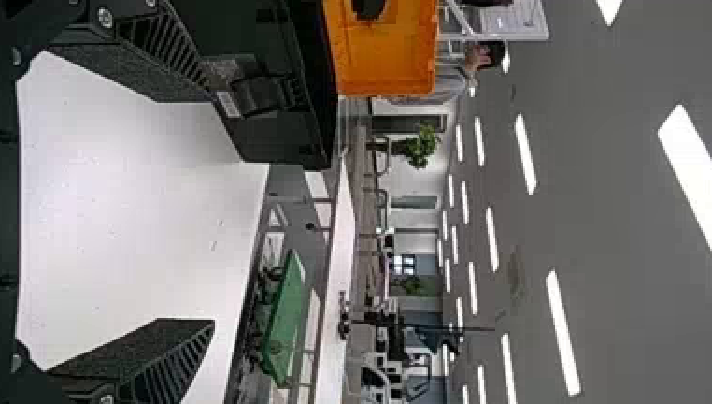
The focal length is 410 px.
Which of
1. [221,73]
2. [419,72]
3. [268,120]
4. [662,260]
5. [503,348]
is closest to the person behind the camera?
[221,73]

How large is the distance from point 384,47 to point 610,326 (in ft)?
11.61

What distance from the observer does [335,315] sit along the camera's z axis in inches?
64.91

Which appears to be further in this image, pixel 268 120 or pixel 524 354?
pixel 524 354

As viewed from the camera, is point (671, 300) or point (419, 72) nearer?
point (419, 72)

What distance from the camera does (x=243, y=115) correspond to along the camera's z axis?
0.56 m

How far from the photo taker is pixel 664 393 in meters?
2.58

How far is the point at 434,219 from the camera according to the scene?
1087.3cm

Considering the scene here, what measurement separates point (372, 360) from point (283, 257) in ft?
20.35

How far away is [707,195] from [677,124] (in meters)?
0.51

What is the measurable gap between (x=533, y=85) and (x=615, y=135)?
2327 mm

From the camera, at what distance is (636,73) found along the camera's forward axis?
3.04 m

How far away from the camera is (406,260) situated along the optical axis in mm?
11059

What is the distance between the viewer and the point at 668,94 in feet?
8.72

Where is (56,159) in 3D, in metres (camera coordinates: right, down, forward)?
(-0.236, -0.033, 0.321)

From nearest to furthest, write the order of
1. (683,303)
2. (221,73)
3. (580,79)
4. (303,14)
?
1. (221,73)
2. (303,14)
3. (683,303)
4. (580,79)

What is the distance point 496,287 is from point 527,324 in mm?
1774

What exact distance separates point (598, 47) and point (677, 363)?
268.1cm

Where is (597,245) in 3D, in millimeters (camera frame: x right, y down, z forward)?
(2158, 395, 3589)

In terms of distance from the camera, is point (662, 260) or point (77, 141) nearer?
point (77, 141)

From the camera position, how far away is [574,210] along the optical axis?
13.431ft

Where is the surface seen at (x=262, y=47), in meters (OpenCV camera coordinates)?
(-0.109, -0.181, 0.477)

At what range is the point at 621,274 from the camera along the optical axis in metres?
3.17
